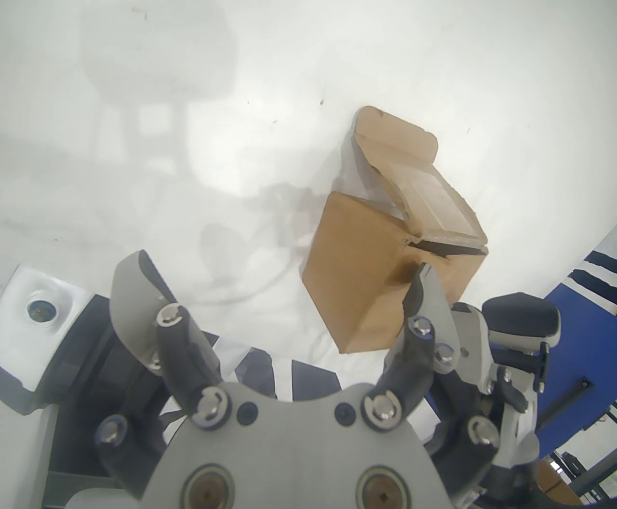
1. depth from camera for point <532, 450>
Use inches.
The camera is 5 in from point <532, 450>.
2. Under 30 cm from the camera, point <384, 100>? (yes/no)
yes
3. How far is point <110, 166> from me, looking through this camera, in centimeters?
Approximately 12 cm.
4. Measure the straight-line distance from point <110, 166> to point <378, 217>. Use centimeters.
It's about 15 cm.
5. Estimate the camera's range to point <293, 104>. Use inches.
Around 5 in.
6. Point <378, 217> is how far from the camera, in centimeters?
The camera is 13 cm from point <378, 217>.
